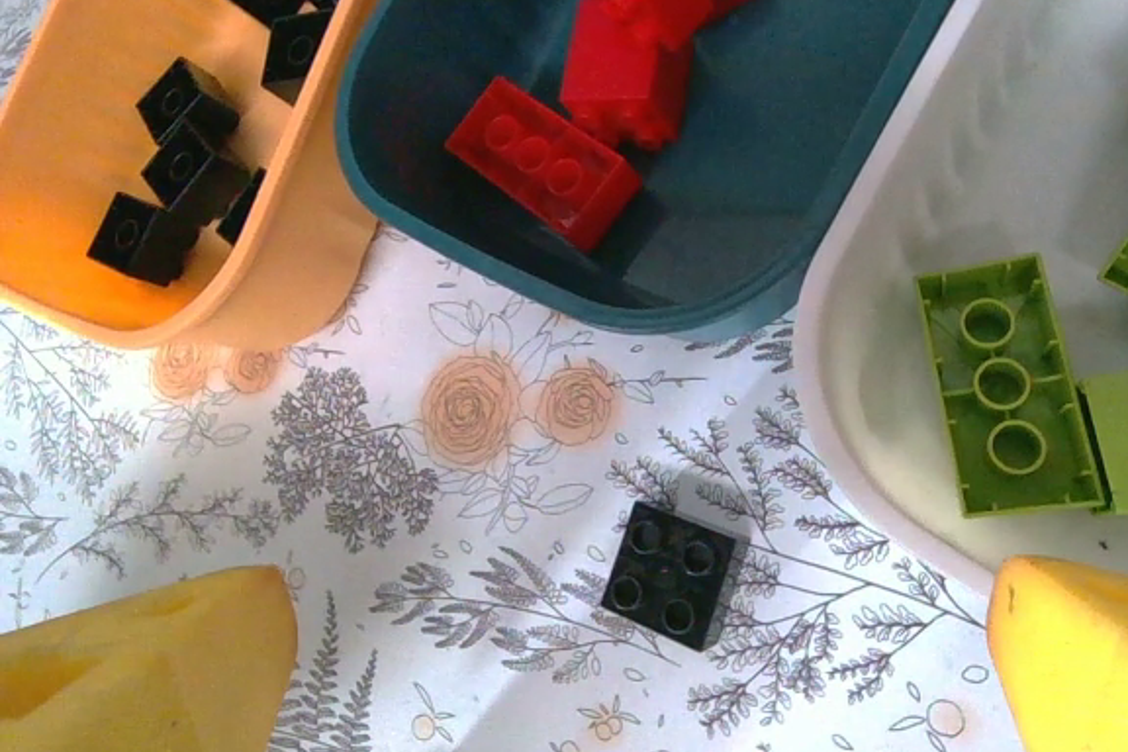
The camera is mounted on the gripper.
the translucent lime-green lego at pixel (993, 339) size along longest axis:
6 cm
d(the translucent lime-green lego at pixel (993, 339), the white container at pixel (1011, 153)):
6 cm
